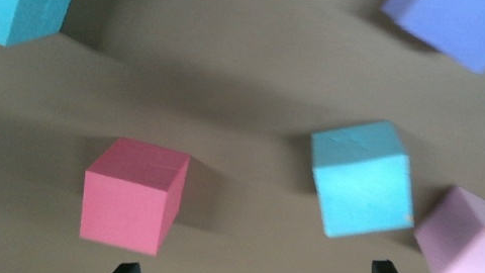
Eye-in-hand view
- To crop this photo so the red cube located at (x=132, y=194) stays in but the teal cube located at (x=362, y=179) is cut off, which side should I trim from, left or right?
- right
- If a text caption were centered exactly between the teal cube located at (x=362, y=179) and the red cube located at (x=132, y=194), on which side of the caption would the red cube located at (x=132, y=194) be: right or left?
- left
